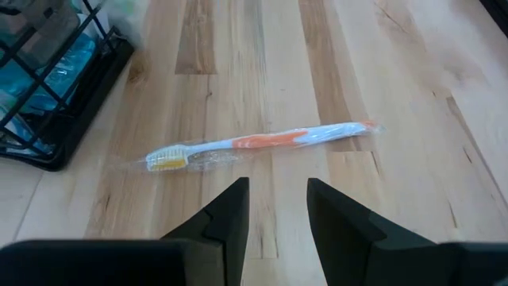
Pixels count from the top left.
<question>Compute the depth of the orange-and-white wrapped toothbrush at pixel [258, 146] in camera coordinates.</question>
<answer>It's roughly 0.210 m from the lens.</answer>
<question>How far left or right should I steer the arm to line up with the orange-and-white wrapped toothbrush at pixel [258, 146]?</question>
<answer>Around 0.007 m to the left.</answer>
